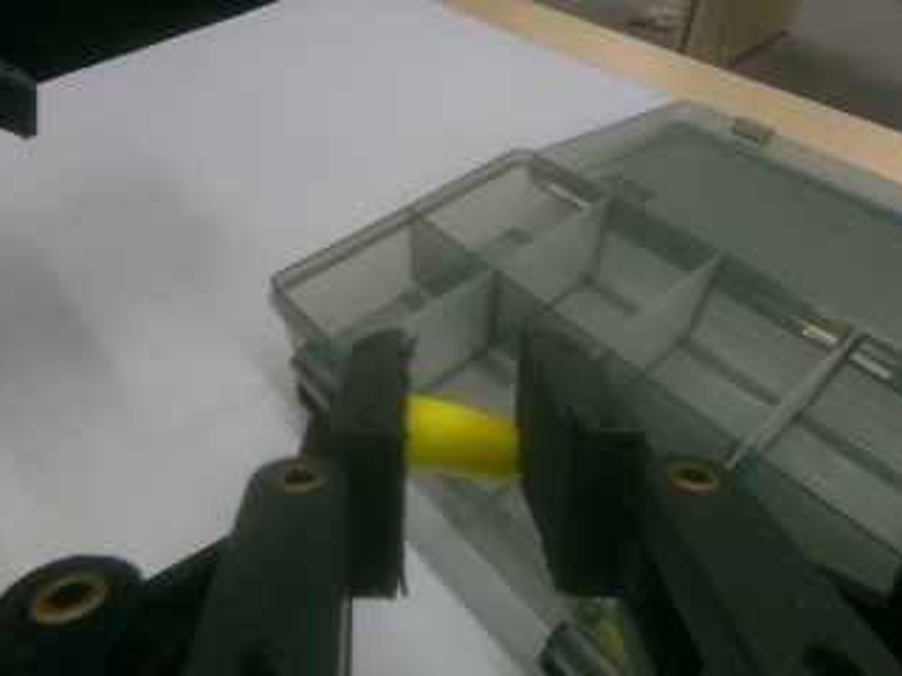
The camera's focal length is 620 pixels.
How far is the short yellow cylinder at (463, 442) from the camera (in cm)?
9.1
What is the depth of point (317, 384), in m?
0.20
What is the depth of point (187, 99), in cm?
40.1
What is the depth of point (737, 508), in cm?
6.4
